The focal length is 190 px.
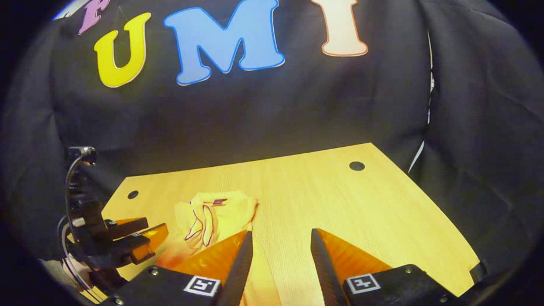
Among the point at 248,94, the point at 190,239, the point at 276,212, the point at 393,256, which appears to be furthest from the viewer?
the point at 248,94

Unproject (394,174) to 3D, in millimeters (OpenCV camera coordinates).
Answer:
(383, 76, 498)

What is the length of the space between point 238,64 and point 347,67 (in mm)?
363

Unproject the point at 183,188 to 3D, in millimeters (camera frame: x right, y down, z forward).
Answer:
(-309, 141, 595)

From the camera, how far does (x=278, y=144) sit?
0.686 m

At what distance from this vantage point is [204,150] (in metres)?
0.673

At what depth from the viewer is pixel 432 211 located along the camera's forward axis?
0.323 meters

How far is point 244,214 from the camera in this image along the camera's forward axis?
0.436m

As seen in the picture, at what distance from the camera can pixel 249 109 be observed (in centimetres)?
60.9

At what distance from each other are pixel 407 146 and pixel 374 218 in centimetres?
55.7

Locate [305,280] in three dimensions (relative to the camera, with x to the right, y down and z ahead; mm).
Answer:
(58, 263, 264)

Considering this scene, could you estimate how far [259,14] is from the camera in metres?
0.440

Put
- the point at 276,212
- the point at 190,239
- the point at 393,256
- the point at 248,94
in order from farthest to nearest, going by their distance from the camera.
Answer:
the point at 248,94 > the point at 276,212 > the point at 190,239 > the point at 393,256

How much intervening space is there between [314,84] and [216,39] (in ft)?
1.205

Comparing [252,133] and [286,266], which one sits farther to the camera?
[252,133]

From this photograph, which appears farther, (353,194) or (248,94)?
(248,94)

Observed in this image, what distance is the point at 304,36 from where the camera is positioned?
1.613 feet

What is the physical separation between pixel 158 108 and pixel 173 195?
0.348 meters

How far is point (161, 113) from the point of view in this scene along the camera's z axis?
1.884 ft

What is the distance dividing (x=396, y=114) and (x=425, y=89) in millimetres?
204

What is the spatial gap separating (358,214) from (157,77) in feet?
2.507

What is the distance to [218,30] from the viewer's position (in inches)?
17.97

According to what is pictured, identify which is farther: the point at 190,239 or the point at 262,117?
the point at 262,117
